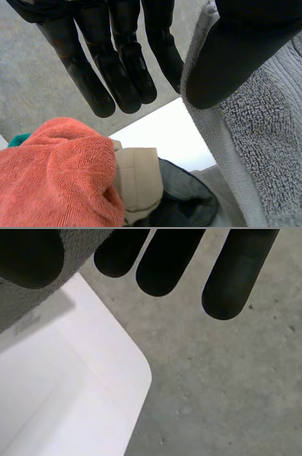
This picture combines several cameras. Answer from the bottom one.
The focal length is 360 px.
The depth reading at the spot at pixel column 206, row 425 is 29 inches.
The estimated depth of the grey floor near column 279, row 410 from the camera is 27 inches.
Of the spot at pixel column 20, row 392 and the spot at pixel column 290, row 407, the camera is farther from the spot at pixel column 290, row 407.
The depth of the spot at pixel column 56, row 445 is 16 inches.
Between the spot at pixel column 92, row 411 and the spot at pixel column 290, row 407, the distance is 15 inches.
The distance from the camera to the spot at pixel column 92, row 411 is 19 inches.
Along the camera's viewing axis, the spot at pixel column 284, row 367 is 26 inches out.
